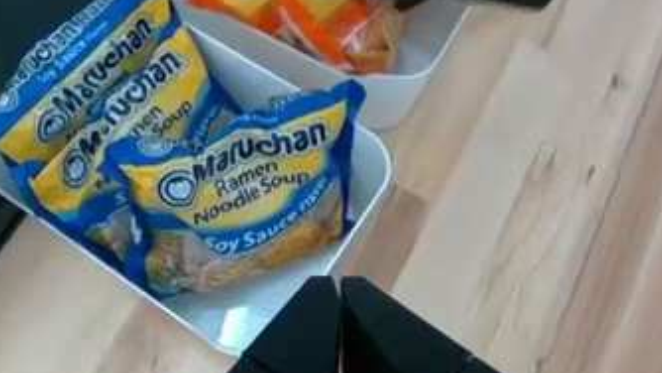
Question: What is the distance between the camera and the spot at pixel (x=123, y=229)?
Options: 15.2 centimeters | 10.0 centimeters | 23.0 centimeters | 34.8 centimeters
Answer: 34.8 centimeters

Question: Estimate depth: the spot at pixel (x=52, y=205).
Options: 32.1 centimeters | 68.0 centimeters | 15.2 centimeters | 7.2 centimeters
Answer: 32.1 centimeters

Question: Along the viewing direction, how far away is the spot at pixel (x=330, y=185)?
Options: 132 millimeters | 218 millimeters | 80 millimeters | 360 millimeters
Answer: 360 millimeters

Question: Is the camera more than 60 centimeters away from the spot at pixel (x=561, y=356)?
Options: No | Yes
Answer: No

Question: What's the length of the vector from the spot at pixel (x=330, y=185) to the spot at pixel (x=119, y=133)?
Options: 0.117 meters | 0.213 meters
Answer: 0.117 meters

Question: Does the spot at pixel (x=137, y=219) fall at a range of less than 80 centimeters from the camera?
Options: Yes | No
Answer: Yes

